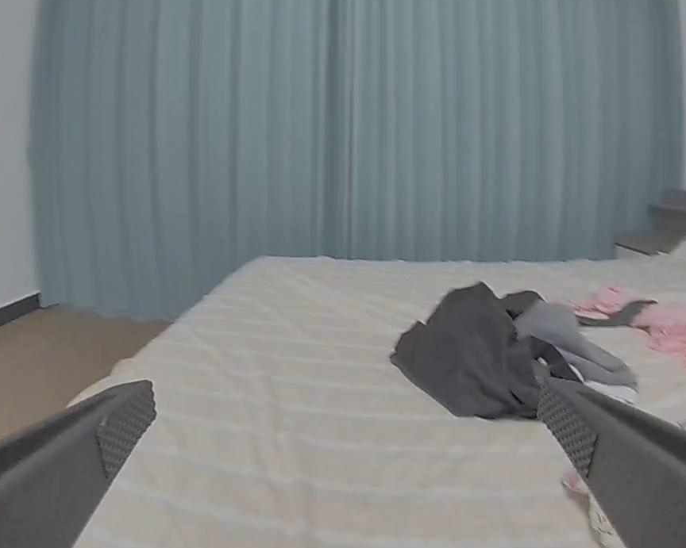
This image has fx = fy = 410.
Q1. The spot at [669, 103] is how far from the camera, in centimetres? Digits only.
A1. 158.7

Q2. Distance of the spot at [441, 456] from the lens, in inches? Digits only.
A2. 20.4

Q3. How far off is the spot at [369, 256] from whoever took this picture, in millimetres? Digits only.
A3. 1822

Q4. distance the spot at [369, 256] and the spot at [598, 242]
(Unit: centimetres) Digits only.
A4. 111.4

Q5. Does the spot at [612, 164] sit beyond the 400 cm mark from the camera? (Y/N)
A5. N.

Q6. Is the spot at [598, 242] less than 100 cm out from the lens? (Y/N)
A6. N.

